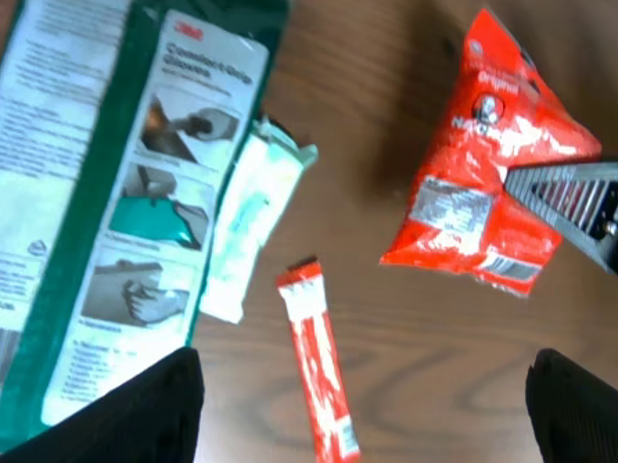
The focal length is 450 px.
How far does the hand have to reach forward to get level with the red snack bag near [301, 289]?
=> 19.2 cm
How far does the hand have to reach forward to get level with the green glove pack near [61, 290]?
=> 12.4 cm
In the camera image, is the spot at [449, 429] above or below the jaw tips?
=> below
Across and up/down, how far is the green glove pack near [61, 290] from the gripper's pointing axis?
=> left 15.9 cm; down 6.9 cm
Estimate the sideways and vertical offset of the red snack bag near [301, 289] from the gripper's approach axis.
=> left 4.2 cm; down 11.6 cm
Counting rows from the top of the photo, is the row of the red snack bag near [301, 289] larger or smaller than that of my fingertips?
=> smaller
